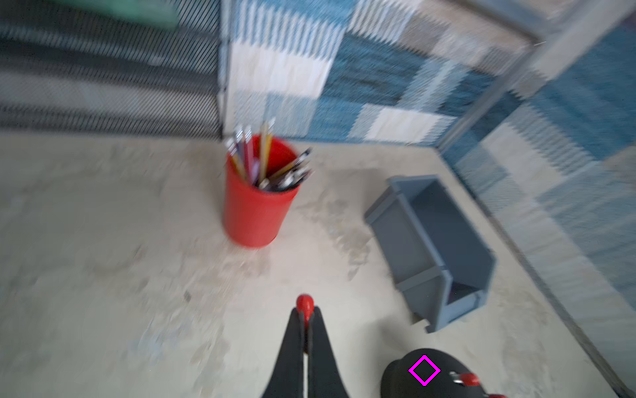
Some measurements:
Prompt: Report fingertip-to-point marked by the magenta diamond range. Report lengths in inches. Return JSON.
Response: {"result_in": 11.5}

